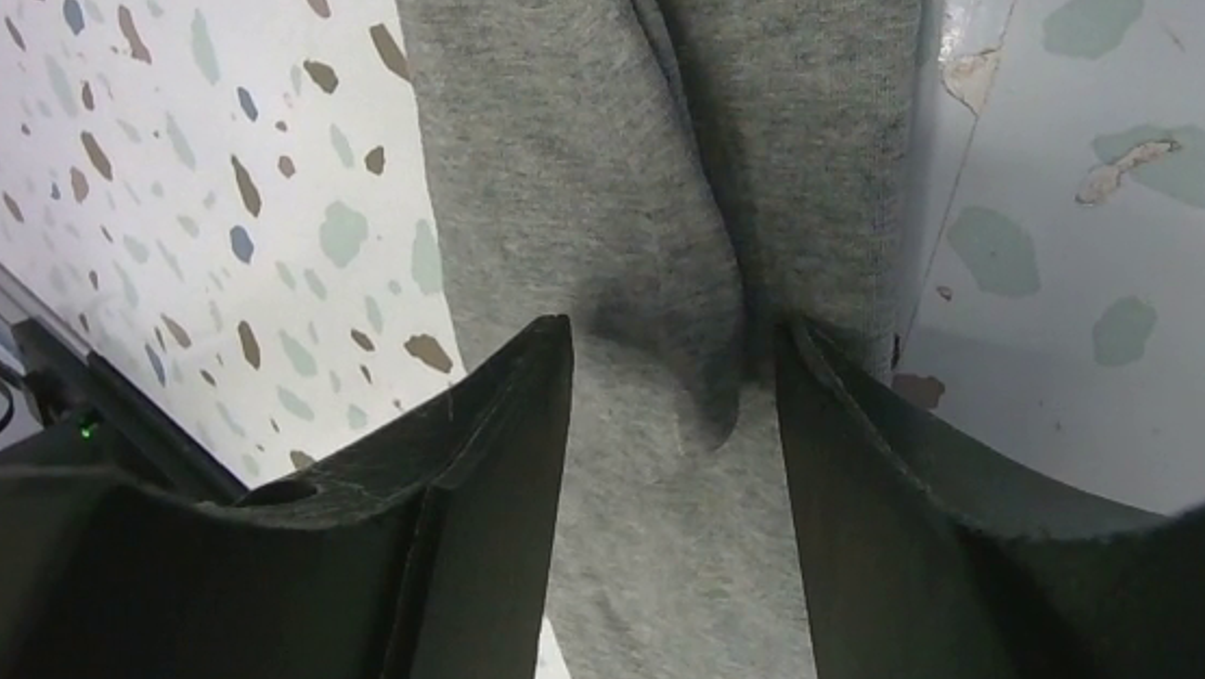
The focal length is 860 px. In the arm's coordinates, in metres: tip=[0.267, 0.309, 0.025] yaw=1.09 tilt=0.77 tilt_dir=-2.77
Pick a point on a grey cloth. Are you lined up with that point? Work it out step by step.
Grey cloth: pixel (610, 70)
Spot straight below the gripper: (680, 326)
Error right in the image: about -0.010 m
Error up in the image: about 0.045 m
Image right, in the arm's axes = (cos(yaw), sin(yaw)) = (cos(1.09), sin(1.09)) = (0.462, 0.887)
Image up, in the arm's axes = (-sin(yaw), cos(yaw)) = (-0.887, 0.462)
Move = error right * image right + error up * image up = -0.010 * (0.462, 0.887) + 0.045 * (-0.887, 0.462) = (-0.045, 0.012) m
New position = tip + move = (0.267, 0.309) + (-0.045, 0.012) = (0.222, 0.321) m
Length of the move = sqrt((-0.045)^2 + 0.012^2) = 0.047 m
Lined up (within 0.02 m)? 0.047 >= 0.02, so no
